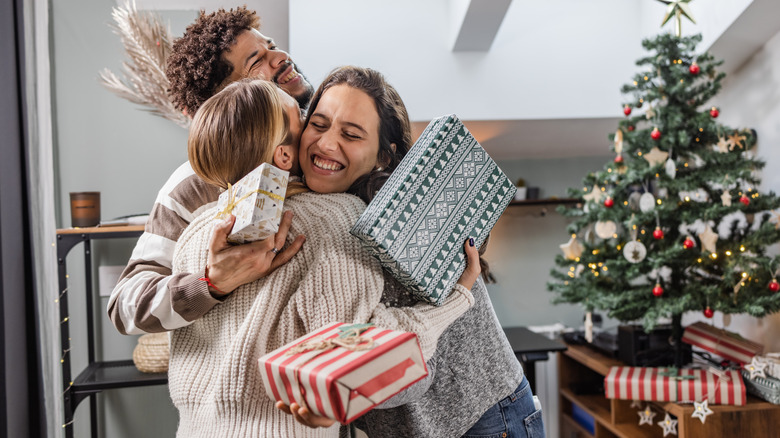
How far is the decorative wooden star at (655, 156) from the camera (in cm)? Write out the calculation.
Endpoints: (649, 165), (668, 152)
Physical span ≈ 10.8 cm
Span in pixels = √((668 − 649)² + (165 − 152)²) = 23 px
Focal length ≈ 590 px
Distance = focal length × physical span ÷ span in pixels = 590 × 10.8 ÷ 23 = 277.0 cm
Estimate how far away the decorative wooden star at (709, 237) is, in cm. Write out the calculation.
Endpoints: (708, 224), (708, 252)
Physical span ≈ 12.7 cm
Span in pixels = 252 − 224 = 28 px
Distance = focal length × physical span ÷ span in pixels = 590 × 12.7 ÷ 28 = 267.6 cm
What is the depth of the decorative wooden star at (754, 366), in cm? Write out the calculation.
Endpoints: (743, 366), (767, 366)
Physical span ≈ 10.7 cm
Span in pixels = 767 − 743 = 24 px
Distance = focal length × physical span ÷ span in pixels = 590 × 10.7 ÷ 24 = 263.0 cm
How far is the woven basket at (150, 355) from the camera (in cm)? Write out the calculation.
Endpoints: (150, 333), (150, 373)
Physical span ≈ 17.1 cm
Span in pixels = 373 − 333 = 40 px
Distance = focal length × physical span ÷ span in pixels = 590 × 17.1 ÷ 40 = 252.2 cm
